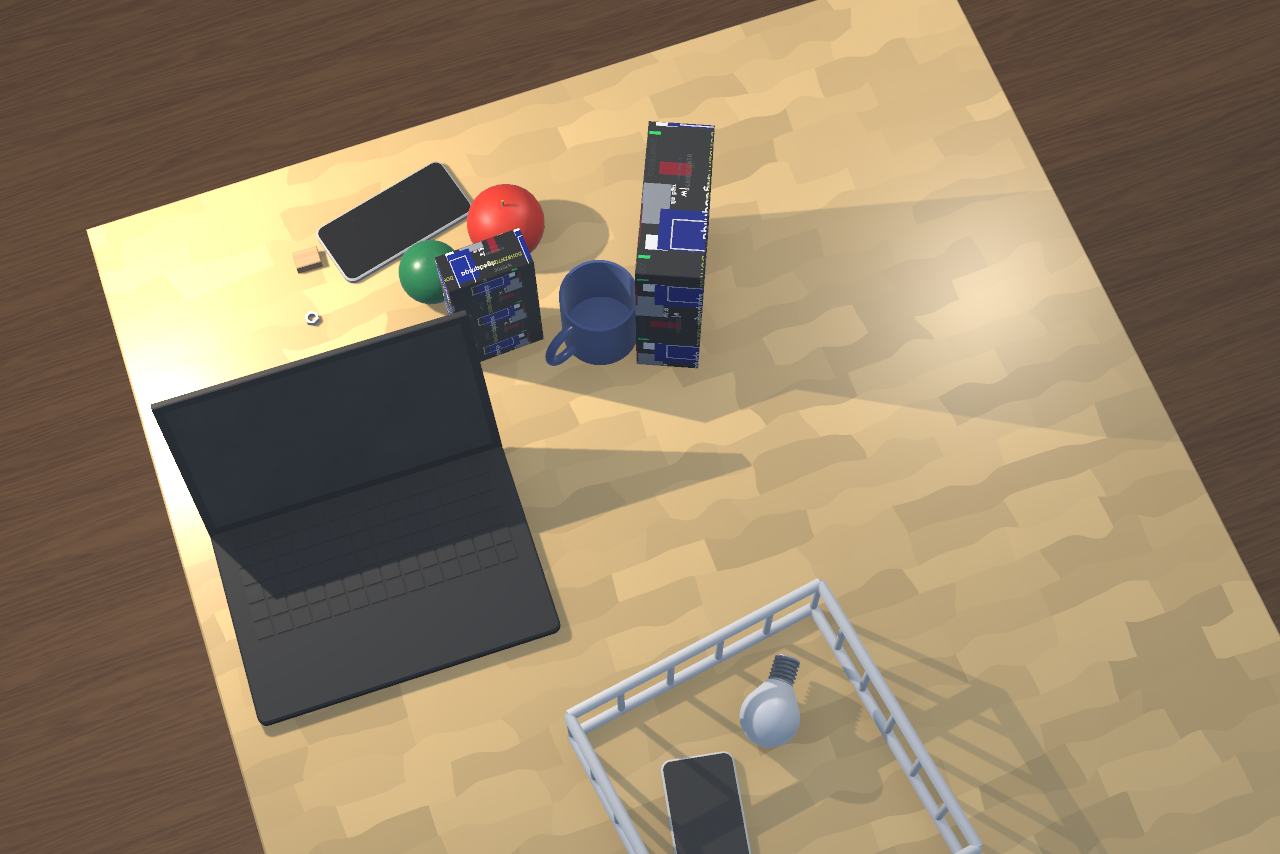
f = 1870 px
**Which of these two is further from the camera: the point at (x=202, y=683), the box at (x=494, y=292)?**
The point at (x=202, y=683).

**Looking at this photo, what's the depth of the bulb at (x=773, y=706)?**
5.7 ft.

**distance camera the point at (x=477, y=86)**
9.8 ft.

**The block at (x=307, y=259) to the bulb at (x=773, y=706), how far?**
2.2 ft.

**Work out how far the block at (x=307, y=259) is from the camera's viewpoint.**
6.4 ft.

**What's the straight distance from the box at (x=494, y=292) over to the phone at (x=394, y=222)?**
0.8 ft.

